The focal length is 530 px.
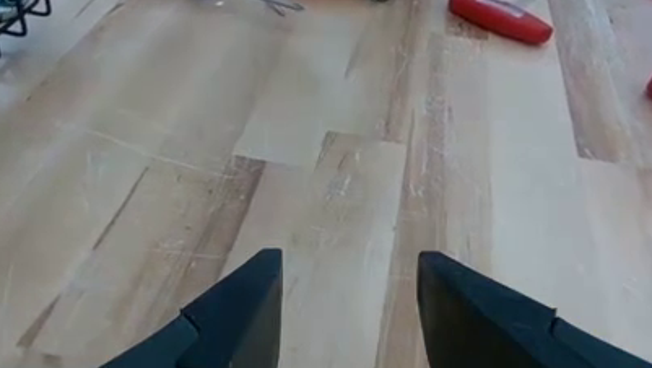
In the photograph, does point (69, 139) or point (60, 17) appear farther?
point (60, 17)

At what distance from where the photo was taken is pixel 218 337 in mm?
68

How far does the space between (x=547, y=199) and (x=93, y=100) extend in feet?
0.845

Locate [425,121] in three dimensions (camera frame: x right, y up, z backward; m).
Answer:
(0.057, 0.036, -0.307)

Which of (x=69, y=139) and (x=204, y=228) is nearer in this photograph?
(x=204, y=228)

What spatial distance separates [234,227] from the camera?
0.798 feet

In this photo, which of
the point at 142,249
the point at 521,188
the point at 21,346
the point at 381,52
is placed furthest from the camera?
the point at 381,52

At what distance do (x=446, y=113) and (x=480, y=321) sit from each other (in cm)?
25.1

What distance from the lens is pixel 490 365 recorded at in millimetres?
74

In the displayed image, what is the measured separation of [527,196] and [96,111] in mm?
240

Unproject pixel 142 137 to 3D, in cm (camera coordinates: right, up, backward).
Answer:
(-10.1, 2.5, -28.4)

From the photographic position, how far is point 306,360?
0.200 meters

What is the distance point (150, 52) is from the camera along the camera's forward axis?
0.342 m

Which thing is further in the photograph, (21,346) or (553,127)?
(553,127)

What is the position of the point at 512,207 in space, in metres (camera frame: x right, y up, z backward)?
(0.092, -0.012, -0.264)

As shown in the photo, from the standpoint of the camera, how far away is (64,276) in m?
0.219

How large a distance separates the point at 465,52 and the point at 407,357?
0.231m

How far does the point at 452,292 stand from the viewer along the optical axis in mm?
86

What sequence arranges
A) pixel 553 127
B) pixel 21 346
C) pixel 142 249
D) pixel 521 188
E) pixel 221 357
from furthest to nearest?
1. pixel 553 127
2. pixel 521 188
3. pixel 142 249
4. pixel 21 346
5. pixel 221 357

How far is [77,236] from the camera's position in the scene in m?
0.233

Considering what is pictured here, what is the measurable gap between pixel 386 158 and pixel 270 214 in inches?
2.83

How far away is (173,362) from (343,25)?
13.73 inches

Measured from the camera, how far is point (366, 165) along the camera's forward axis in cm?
27.8
